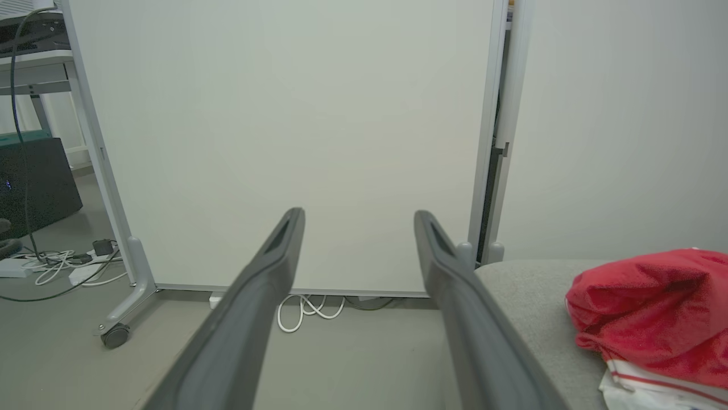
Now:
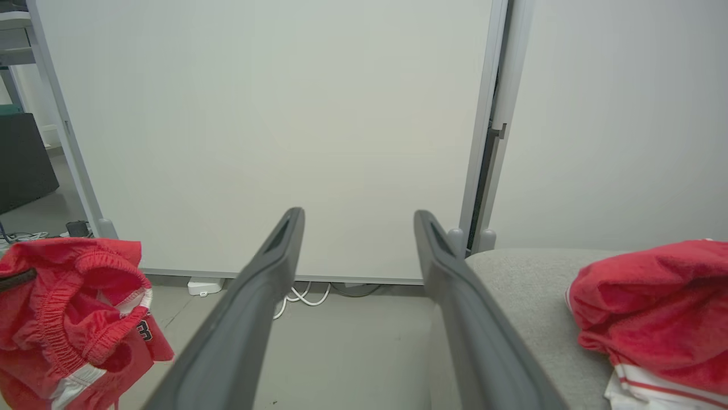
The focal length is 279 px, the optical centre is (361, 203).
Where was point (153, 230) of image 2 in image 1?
[177, 247]
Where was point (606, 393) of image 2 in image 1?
[600, 386]
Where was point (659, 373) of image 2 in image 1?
[644, 366]
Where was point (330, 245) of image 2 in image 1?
[344, 259]
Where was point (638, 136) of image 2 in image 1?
[637, 150]
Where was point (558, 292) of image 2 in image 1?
[559, 300]
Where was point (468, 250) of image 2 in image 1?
[478, 263]
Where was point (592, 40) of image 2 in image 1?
[587, 64]
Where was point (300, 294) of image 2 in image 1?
[316, 307]
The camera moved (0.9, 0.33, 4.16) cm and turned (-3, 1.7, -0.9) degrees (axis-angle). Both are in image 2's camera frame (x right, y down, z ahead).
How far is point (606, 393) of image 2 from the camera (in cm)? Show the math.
Same point in image 1: (600, 386)
Lens distortion: too large to triangulate
Depth by eye ≈ 20.7 cm
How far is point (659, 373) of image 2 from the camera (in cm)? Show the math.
Same point in image 1: (644, 366)
Lens distortion: too large to triangulate
Depth by eye ≈ 18.5 cm
